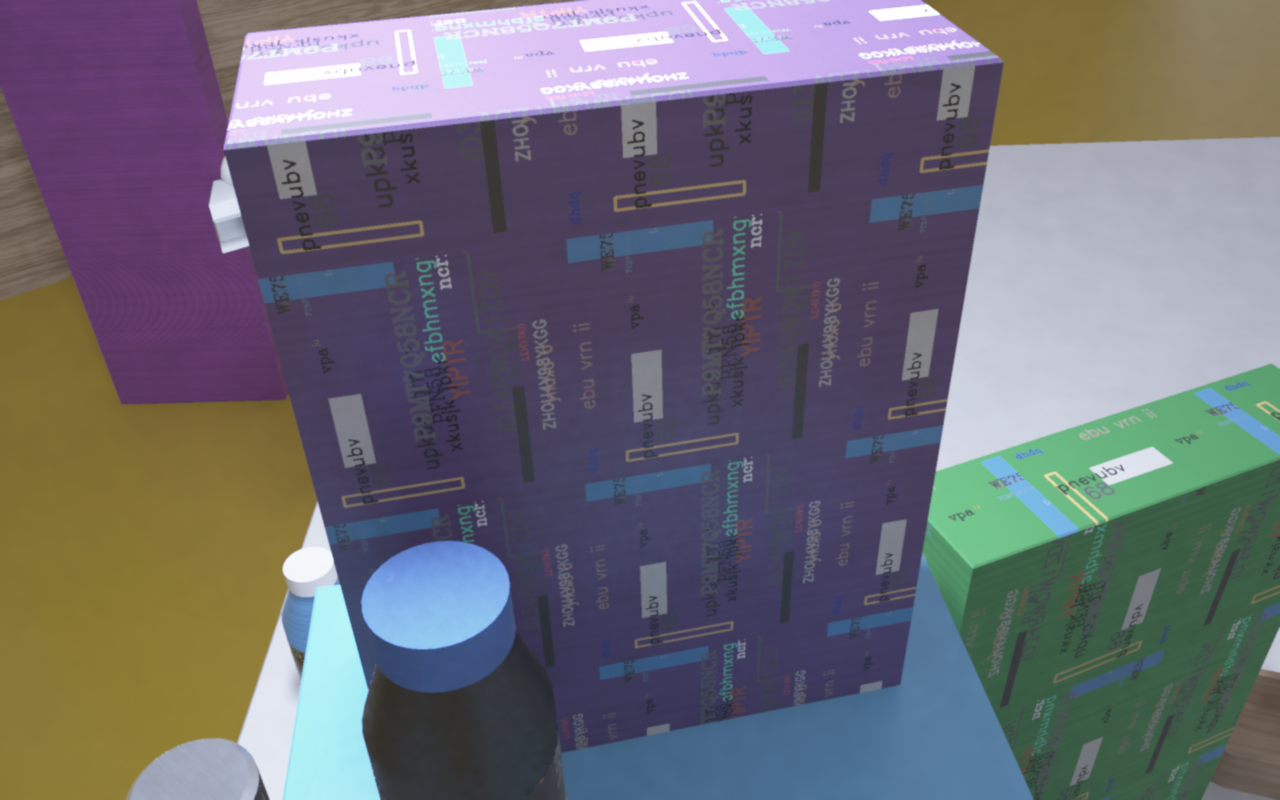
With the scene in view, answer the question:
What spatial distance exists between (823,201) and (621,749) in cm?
18.2

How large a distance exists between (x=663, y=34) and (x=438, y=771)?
16.7 cm

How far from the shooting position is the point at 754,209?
0.244 m

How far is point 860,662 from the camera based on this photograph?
0.344 metres

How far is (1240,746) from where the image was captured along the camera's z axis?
28.14 inches

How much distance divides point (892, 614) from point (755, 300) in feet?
0.410

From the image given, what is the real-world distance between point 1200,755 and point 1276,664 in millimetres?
177

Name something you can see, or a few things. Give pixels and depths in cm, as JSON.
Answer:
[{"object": "bottle", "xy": [455, 683], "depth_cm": 22.5}]

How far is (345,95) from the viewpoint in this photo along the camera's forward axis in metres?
0.230

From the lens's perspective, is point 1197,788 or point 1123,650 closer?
point 1123,650

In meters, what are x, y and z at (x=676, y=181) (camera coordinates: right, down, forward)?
(0.008, -0.046, 0.236)

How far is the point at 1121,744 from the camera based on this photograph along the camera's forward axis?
589 mm

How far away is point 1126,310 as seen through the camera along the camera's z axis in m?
1.131

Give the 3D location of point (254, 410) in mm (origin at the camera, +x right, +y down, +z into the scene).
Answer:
(-702, 19, 2052)

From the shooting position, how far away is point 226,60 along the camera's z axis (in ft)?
8.068

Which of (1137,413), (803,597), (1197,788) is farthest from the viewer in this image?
(1197,788)

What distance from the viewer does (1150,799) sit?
0.645 metres

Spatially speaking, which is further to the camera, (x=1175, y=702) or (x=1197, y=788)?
(x=1197, y=788)
